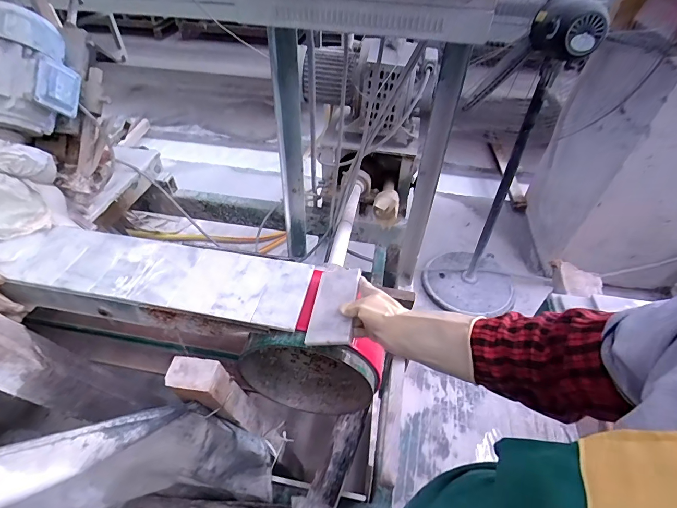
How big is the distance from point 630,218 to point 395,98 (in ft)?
3.44

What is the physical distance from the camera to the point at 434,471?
44.13 inches

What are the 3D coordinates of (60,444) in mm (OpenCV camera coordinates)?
(-420, 289, 557)

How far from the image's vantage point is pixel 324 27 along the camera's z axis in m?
0.57

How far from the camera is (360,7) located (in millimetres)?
517

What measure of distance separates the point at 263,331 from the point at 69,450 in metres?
0.33

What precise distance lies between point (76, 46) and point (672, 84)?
156.9 cm

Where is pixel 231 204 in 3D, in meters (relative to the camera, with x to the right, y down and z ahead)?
(-0.368, -0.170, 1.271)

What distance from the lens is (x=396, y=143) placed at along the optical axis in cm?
109.9

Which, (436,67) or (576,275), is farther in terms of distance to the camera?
(436,67)

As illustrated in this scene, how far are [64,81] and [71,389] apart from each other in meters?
0.62

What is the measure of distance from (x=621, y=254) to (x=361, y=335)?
55.55 inches

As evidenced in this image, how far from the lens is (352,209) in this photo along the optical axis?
1071 millimetres

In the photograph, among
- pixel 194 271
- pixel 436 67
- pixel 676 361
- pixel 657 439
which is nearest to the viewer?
pixel 657 439

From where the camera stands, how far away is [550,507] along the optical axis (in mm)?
192

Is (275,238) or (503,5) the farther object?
(275,238)

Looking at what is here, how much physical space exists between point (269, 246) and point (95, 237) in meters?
1.12

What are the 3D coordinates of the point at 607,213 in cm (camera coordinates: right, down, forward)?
(100.4, -15.3, 137.3)

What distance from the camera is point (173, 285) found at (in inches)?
25.59

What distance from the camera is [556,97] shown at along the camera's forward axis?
2.33 m

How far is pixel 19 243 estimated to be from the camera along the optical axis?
0.70 m

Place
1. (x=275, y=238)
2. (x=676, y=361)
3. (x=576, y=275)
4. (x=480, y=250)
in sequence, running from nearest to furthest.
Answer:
1. (x=676, y=361)
2. (x=576, y=275)
3. (x=480, y=250)
4. (x=275, y=238)

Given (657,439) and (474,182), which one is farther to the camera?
(474,182)
